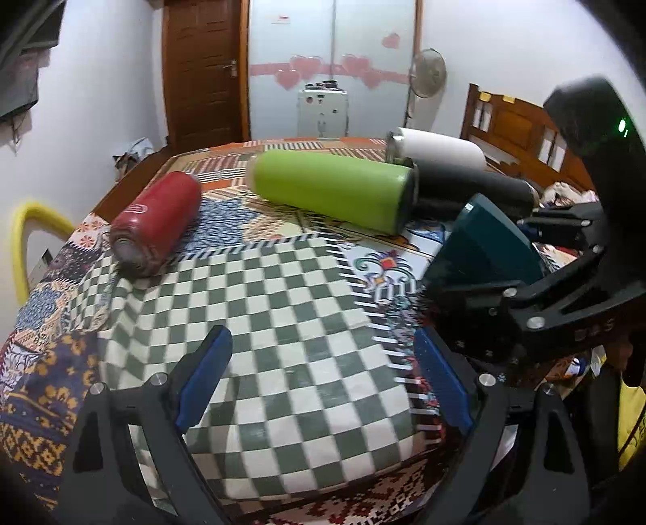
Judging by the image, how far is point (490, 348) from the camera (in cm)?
12.9

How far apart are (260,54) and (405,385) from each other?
2219mm

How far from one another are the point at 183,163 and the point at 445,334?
1.215 meters

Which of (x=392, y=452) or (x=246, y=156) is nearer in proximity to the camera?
(x=392, y=452)

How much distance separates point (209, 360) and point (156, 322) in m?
0.096

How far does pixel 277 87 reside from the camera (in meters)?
1.648

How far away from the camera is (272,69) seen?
60.49 inches

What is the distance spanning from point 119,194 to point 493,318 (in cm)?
90.0

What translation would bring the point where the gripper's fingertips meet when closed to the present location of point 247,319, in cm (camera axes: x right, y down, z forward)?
(-4.9, 0.3, 2.2)

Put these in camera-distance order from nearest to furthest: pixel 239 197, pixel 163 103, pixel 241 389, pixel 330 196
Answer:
pixel 241 389 → pixel 330 196 → pixel 239 197 → pixel 163 103

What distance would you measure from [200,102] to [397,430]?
286.9 centimetres

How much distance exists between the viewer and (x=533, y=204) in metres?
0.230

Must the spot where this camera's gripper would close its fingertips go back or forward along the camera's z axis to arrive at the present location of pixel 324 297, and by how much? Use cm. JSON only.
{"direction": "forward", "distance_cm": 3.8}

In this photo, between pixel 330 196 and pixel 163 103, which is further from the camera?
pixel 163 103

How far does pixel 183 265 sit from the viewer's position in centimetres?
19.1

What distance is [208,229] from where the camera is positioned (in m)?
0.235

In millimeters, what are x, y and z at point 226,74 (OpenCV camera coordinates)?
(-990, -1886, 1848)

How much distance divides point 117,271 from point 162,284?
0.048 meters

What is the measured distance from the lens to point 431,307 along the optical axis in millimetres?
159

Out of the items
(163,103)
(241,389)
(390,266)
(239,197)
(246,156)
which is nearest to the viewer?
(241,389)

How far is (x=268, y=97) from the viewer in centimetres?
169.0

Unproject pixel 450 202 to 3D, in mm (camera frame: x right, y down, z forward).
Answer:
(133, -61, 231)

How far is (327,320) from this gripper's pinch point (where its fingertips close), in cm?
2.3

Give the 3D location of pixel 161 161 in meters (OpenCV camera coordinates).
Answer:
(-0.769, -0.467, 0.922)

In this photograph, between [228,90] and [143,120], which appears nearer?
[143,120]

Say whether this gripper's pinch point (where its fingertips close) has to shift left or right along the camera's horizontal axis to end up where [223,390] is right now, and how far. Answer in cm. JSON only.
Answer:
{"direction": "left", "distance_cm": 5.4}

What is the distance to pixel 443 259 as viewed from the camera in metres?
0.130
